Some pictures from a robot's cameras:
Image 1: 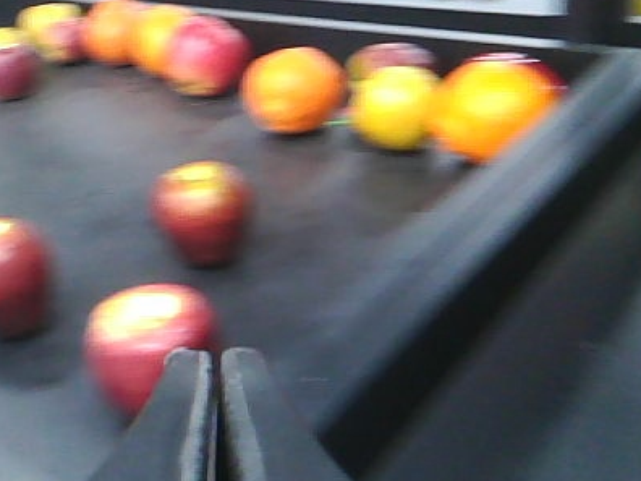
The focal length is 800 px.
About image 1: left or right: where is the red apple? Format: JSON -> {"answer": "left"}
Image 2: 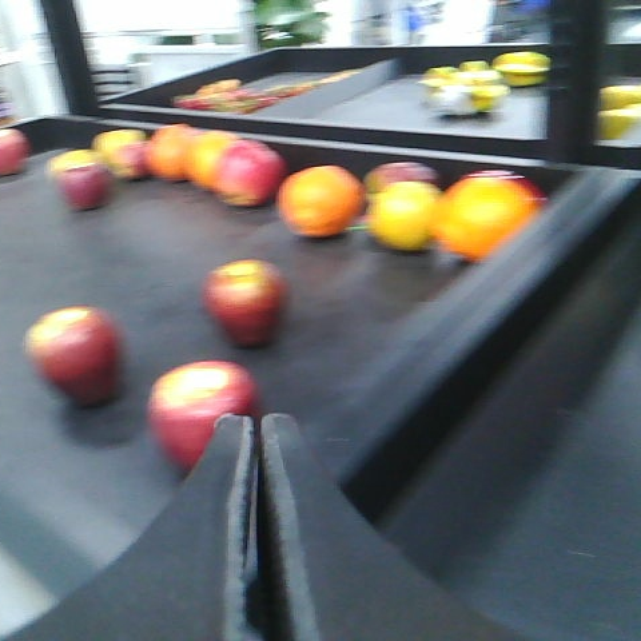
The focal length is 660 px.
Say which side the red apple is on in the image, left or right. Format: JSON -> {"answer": "left"}
